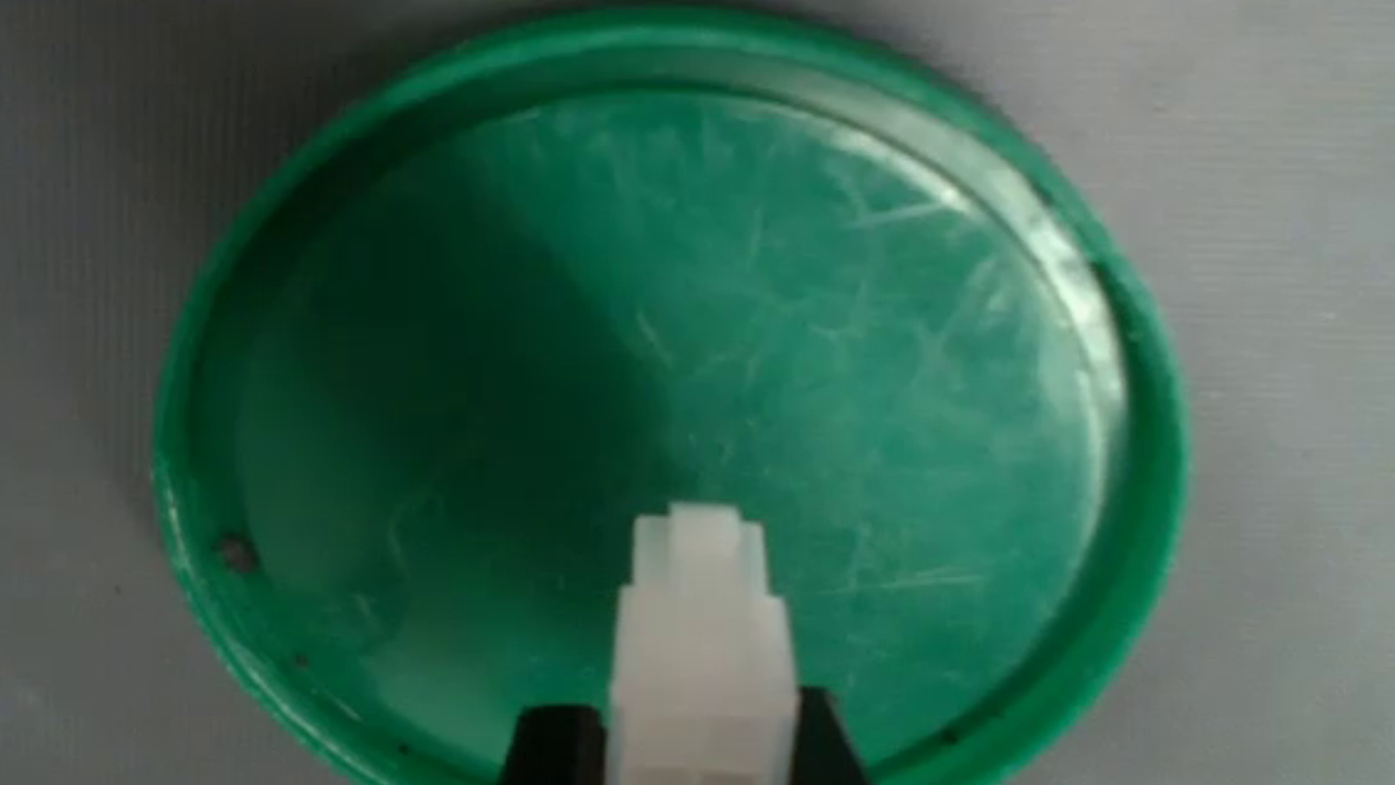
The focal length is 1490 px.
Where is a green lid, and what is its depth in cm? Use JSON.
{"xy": [803, 302], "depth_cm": 12.1}
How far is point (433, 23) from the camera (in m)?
0.113
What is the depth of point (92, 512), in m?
0.139
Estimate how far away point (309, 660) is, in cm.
14.3
